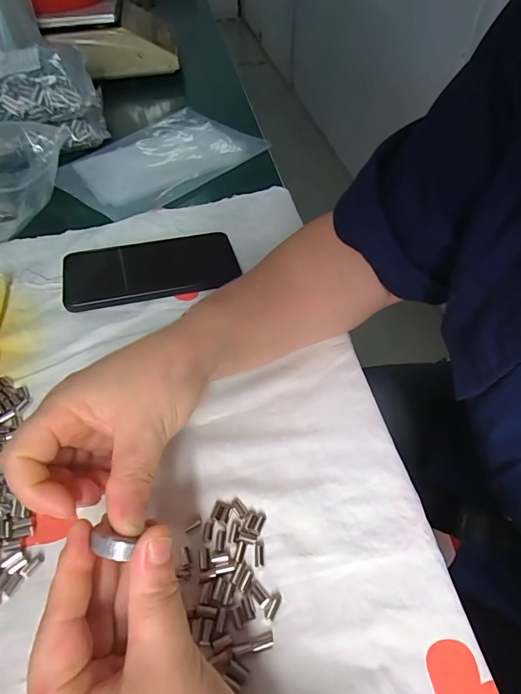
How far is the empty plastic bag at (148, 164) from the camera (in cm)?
54.6
